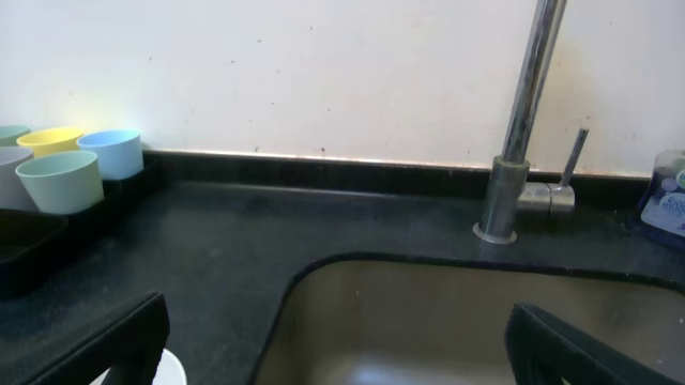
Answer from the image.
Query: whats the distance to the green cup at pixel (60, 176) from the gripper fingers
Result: ~0.403 m
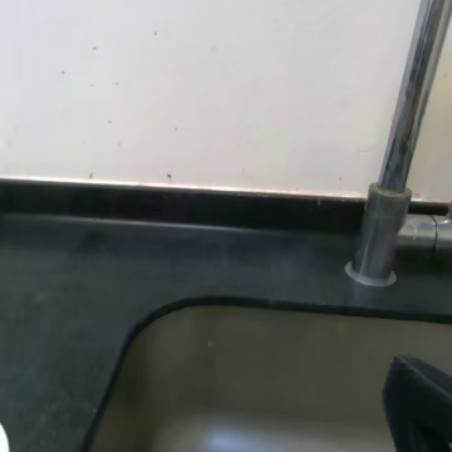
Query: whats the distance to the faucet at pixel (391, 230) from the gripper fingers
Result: ~0.328 m
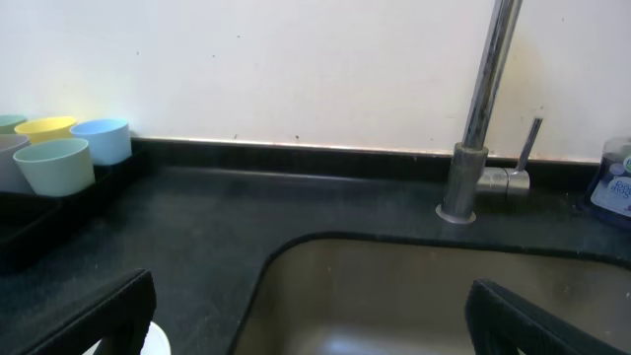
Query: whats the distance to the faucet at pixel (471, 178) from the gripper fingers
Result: ~0.326 m
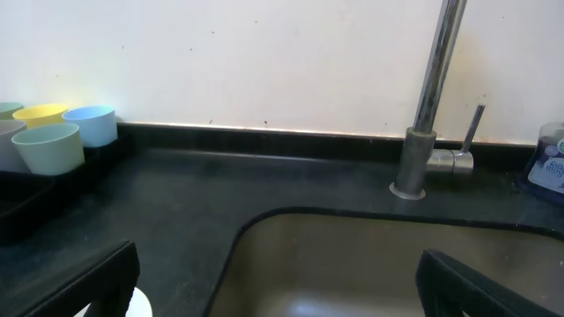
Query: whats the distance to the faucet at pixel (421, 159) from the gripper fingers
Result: ~0.326 m
